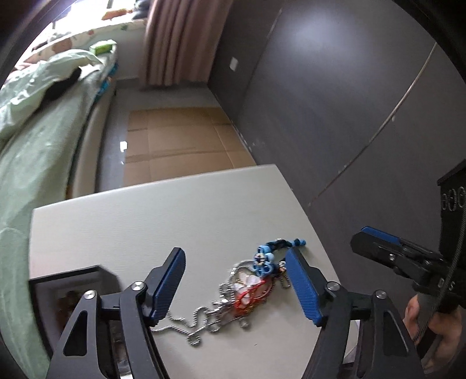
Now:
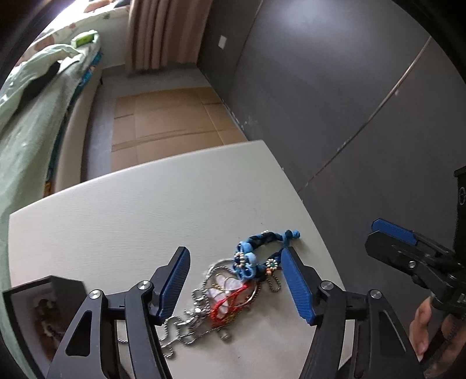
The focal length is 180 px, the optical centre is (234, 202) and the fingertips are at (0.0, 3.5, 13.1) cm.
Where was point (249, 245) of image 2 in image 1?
[268, 247]
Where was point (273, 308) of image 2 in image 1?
[284, 302]
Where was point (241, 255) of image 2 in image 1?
[262, 255]
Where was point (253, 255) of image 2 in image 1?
[272, 255]
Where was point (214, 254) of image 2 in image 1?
[237, 255]
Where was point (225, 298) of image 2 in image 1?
[247, 290]
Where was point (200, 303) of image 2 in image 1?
[226, 295]
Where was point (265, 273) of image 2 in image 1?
[279, 271]
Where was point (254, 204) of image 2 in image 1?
[269, 217]
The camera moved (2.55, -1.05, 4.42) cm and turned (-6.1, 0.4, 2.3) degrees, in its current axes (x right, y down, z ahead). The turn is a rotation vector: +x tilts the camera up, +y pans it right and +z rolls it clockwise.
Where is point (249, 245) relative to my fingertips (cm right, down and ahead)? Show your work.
Same point in image 1: (268, 247)
Lens distortion: small
With the camera's turn undone = (268, 247) rotated by (6.1, -0.4, -2.3) degrees = (267, 226)
Disparity in y = 226 − 245 = -19 px
Pixels from centre = 226 − 202 = 24 px
Depth = (focal length × move down − pixels from centre × move ahead) / disparity = (180 × (-1.05) − 24 × 4.42) / (-19) = (-189 − 106.08) / (-19) = -295.08 / (-19) = 15.5 cm
Right of the camera = (x − centre x) × depth / focal length = (249 − 234) × 15.5 / 180 = 1.3 cm
Down from the camera = (y − centre y) × depth / focal length = (245 − 202) × 15.5 / 180 = 3.7 cm
From the fingertips = (right, down, depth) − fingertips = (1.3, 3.7, 15.5) − (0.0, 3.5, 13.1) = (1.3, 0.2, 2.4) cm
Is that point where the fingertips would close? no
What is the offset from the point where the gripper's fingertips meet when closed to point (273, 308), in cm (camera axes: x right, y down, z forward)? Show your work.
Same point in image 1: (284, 302)
Lens distortion: large, but it has little effect on this depth
With the camera's turn undone = (284, 302) rotated by (6.1, -0.4, -2.3) degrees = (284, 276)
Disparity in y = 276 − 308 = -32 px
Pixels from centre = 276 − 202 = 74 px
Depth = (focal length × move down − pixels from centre × move ahead) / disparity = (180 × (-1.05) − 74 × 4.42) / (-32) = (-189 − 327.08) / (-32) = -516.08 / (-32) = 16.1 cm
Right of the camera ≈ 4.0 cm
Down from the camera ≈ 11.0 cm
From the fingertips = (right, down, depth) − fingertips = (4.0, 11.0, 16.1) − (0.0, 3.5, 13.1) = (4.0, 7.5, 3.0) cm
Is that point where the fingertips would close? no
